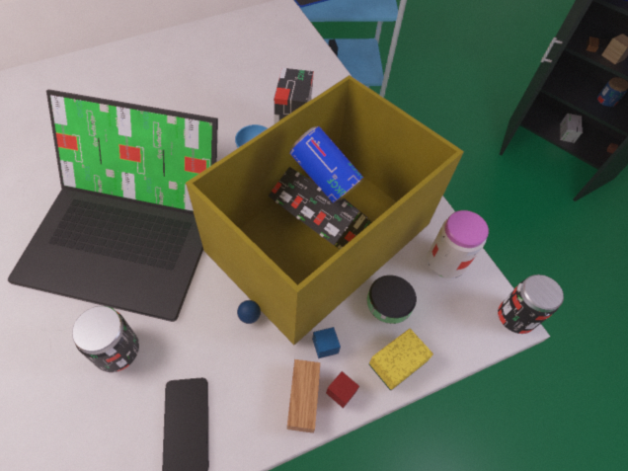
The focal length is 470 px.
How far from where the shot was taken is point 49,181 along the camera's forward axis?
1001 mm

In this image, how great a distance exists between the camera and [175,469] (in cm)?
71.6

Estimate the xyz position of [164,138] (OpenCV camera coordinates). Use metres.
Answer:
(-0.285, -0.185, 0.884)

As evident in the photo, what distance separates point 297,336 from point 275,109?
45.1 cm

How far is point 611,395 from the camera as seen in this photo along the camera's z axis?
1.798 metres

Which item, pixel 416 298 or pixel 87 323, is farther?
pixel 416 298

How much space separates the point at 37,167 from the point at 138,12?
513 millimetres

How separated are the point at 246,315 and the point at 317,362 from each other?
147 mm

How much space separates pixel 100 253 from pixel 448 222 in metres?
0.656

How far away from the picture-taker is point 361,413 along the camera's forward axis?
2.587ft

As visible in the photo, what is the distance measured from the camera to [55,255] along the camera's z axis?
0.893 m

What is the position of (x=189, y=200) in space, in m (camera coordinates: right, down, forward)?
(-0.253, -0.070, 0.945)

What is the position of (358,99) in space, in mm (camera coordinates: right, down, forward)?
(84, -259, 908)

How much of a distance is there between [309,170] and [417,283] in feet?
1.025

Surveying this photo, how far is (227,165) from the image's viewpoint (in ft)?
2.576

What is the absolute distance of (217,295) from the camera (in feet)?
2.895

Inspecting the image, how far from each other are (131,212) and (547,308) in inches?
30.77

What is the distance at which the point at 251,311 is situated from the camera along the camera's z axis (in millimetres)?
827

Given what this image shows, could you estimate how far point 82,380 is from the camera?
78.3cm
